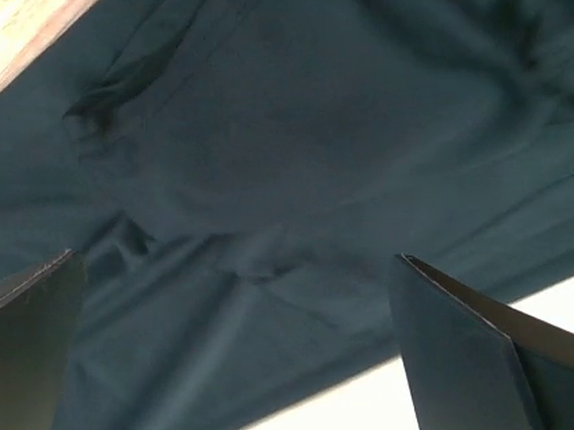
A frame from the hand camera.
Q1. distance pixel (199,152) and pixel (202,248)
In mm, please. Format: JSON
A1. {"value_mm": 45}

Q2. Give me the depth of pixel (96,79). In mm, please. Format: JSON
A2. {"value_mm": 200}

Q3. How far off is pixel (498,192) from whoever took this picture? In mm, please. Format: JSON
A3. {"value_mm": 207}

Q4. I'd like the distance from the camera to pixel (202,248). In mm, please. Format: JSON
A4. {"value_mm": 232}

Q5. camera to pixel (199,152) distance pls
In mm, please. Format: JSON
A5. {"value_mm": 209}

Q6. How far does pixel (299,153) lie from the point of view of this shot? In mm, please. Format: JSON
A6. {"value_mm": 206}

